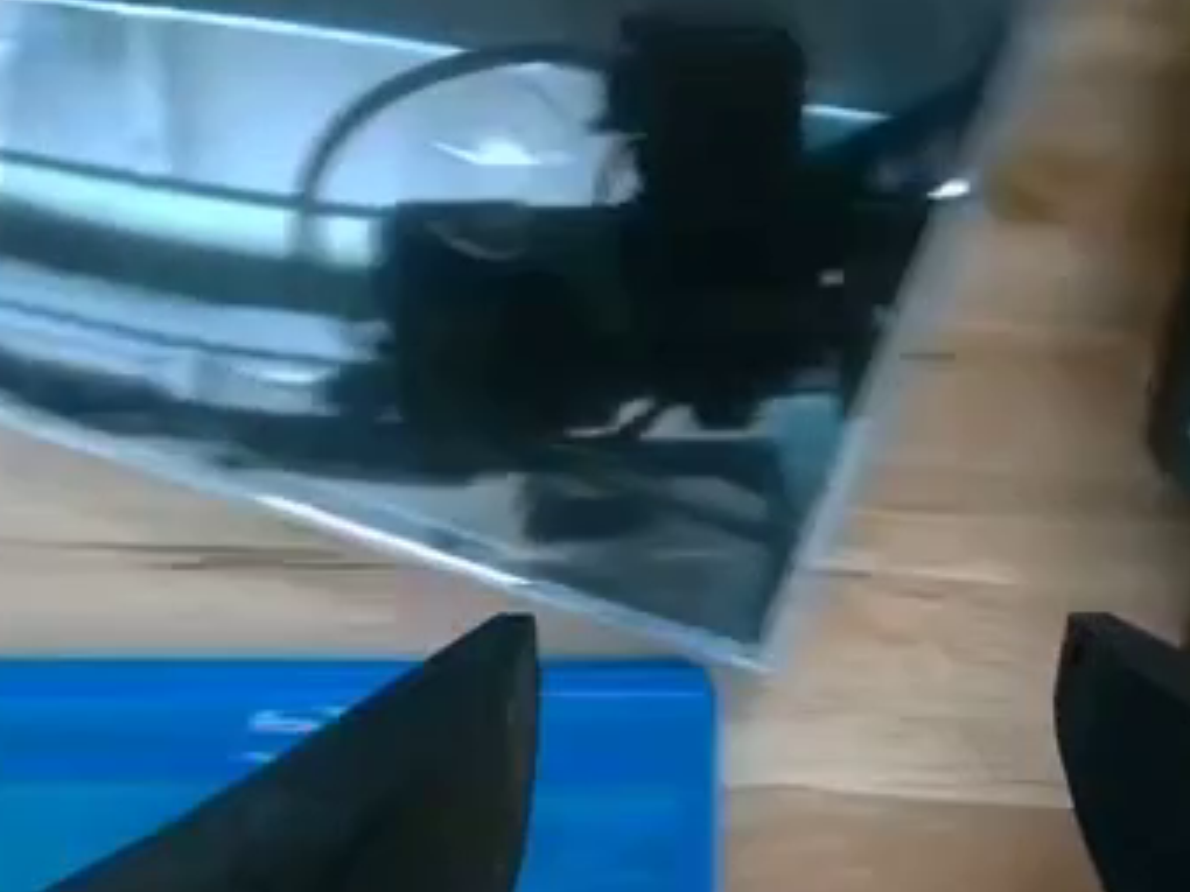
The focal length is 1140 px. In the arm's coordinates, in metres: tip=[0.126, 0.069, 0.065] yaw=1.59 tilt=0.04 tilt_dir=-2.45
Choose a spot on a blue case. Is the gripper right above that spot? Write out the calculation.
Blue case: at (71, 750)
Spot straight below the gripper: (773, 412)
Offset right in the image ≈ -0.121 m
Offset up in the image ≈ -0.059 m
Image right, in the arm's axes = (cos(yaw), sin(yaw)) = (cos(1.59), sin(1.59)) = (-0.019, 1.000)
Image up, in the arm's axes = (-sin(yaw), cos(yaw)) = (-1.000, -0.019)
Move = offset right × image right + offset up × image up = -0.121 × (-0.019, 1.000) + (-0.059) × (-1.000, -0.019) = (0.061, -0.120) m
Target = tip + move = (0.126, 0.069) + (0.061, -0.120) = (0.187, -0.051) m
Length of the move = √(0.061² + (-0.120)²) = 0.135 m
Lined up (within 0.02 m)? 0.135 ≥ 0.02, so no
